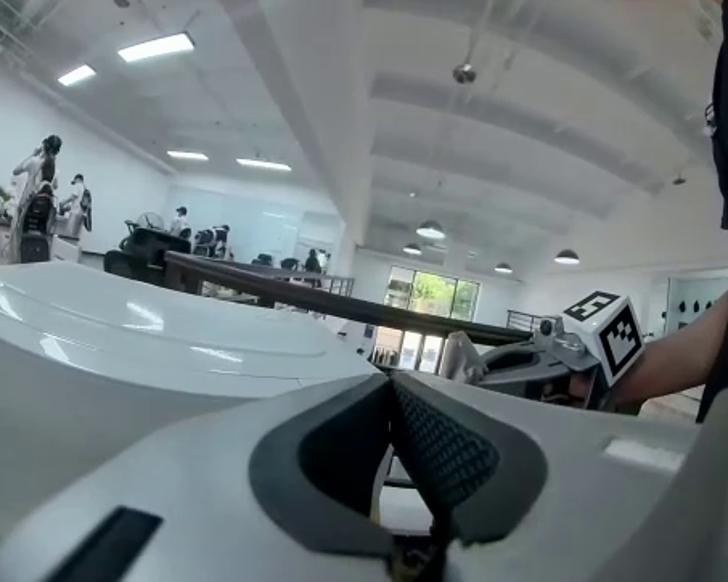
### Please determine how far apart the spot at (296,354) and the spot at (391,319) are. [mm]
696 millimeters

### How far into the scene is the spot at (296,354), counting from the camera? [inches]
10.8 inches

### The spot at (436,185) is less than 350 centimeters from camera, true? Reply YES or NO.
NO

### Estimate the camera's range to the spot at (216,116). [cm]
374.8 centimeters

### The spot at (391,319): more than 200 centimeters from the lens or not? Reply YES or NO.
NO

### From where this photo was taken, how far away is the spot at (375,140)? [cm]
382.4 centimeters

